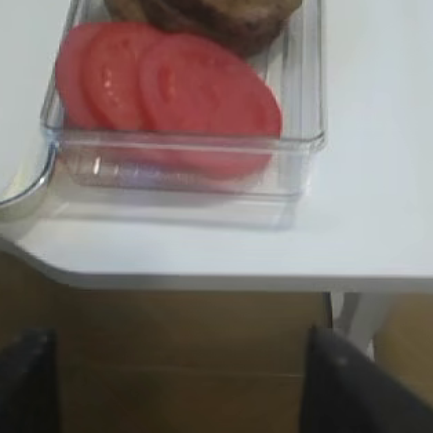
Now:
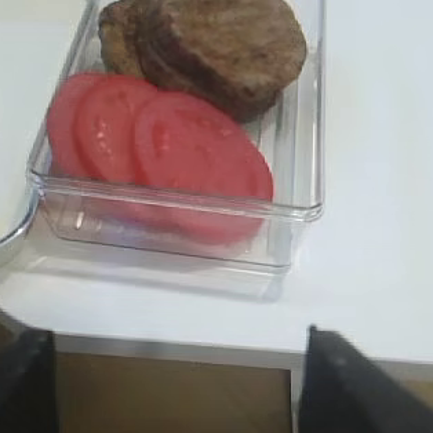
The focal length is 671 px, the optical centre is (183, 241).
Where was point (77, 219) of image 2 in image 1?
[95, 166]
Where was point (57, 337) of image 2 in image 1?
[85, 278]
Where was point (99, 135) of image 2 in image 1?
[107, 85]
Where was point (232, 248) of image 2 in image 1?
[244, 182]
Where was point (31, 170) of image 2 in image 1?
[44, 124]
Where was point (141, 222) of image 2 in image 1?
[153, 165]
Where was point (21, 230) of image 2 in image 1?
[42, 181]
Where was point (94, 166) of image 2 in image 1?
[104, 115]
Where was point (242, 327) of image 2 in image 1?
[256, 256]
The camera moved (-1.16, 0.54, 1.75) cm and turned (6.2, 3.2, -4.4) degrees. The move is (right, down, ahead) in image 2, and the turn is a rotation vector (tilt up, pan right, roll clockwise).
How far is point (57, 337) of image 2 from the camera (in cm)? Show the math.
In image 1: (85, 278)
Lens distortion: small
Without the rotation = (85, 278) rotated by (-6.2, -3.2, 4.4) degrees = (40, 343)
Shift in x = 40 − 57 = -17 px
Pixels from centre = 40 − 183 = -143 px
Depth = (focal length × move right − pixels from centre × move ahead) / shift = (671 × (-1.16) − (-143) × 1.75) / (-17) = (-778.36 − (-250.25)) / (-17) = -528.11 / (-17) = 31.1 cm
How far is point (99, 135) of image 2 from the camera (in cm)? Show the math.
In image 1: (107, 85)
Lens distortion: small
Without the rotation = (107, 85) rotated by (-6.2, -3.2, 4.4) degrees = (80, 152)
Shift in x = 80 − 99 = -19 px
Pixels from centre = 80 − 183 = -103 px
Depth = (focal length × move right − pixels from centre × move ahead) / shift = (671 × (-1.16) − (-103) × 1.75) / (-19) = (-778.36 − (-180.25)) / (-19) = -598.11 / (-19) = 31.5 cm
